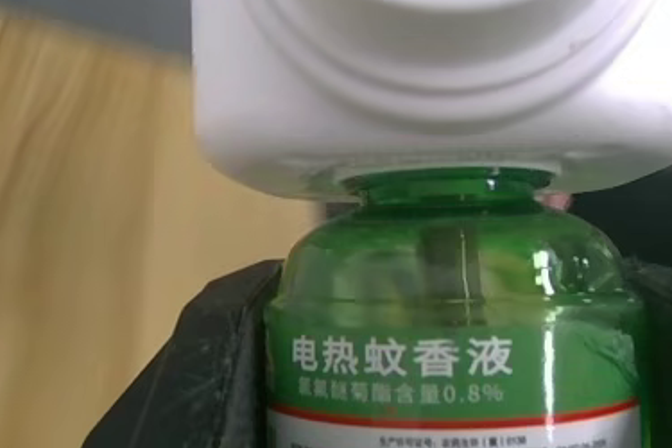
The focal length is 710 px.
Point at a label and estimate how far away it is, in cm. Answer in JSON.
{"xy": [468, 439], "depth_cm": 6.7}
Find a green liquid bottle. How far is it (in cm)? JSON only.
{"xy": [457, 327], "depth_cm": 6.9}
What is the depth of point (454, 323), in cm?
6.9
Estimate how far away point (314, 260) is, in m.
0.079
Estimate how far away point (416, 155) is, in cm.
7.0
